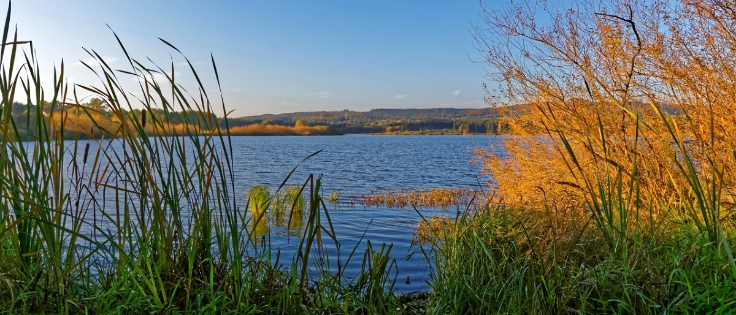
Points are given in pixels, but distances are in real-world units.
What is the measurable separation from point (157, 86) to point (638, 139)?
5969mm

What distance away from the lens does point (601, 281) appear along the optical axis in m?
2.44

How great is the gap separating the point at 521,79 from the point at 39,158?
20.9ft

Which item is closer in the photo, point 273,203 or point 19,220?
point 19,220

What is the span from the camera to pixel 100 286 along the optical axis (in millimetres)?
2520

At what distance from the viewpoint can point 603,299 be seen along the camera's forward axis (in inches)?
97.8

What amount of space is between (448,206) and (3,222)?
11.7 meters

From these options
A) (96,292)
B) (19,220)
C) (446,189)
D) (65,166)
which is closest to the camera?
(19,220)

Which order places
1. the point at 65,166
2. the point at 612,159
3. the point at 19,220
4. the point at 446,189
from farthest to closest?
the point at 65,166 > the point at 446,189 > the point at 612,159 > the point at 19,220

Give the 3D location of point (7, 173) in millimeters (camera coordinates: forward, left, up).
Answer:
(2238, 1532, -66)

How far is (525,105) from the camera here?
8117 mm

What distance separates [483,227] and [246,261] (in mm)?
2498

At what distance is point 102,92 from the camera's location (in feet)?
7.02

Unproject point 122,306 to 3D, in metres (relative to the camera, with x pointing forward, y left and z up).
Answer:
(1.94, 0.90, -0.55)

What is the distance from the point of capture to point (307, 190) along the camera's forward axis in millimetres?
15312

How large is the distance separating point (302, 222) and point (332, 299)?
8239 mm

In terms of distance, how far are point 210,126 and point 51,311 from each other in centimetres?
97

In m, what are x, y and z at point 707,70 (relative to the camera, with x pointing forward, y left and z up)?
(5.61, -3.61, 0.93)

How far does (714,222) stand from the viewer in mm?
2488

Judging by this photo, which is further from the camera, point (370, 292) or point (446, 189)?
point (446, 189)

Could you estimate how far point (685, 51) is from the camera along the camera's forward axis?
19.2ft

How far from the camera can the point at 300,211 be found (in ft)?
35.8

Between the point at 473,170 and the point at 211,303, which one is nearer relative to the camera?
the point at 211,303
